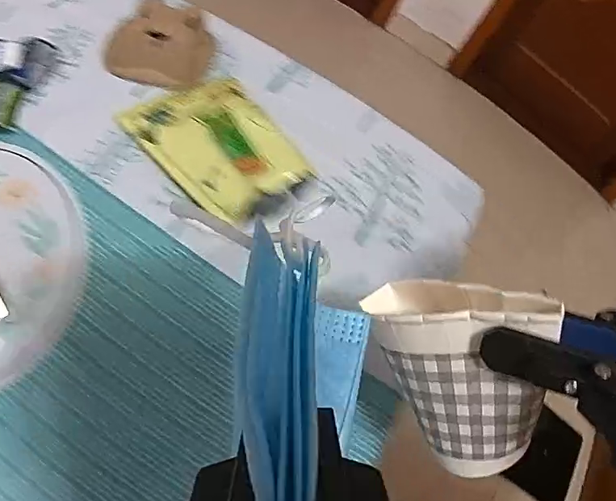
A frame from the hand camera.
Where in the image do you see the yellow snack bag, and how far from the camera (in m)? Write "can't see it" for anything that's not in the picture. -> <223, 144>, 0.406 metres
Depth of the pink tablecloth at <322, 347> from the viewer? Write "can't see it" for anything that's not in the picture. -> can't see it
depth of the table at <385, 183> relative to pixel <2, 64>, how much more
Write "can't see it" for anything that's not in the picture. -> 0.130 metres
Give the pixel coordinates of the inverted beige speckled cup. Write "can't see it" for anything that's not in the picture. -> can't see it
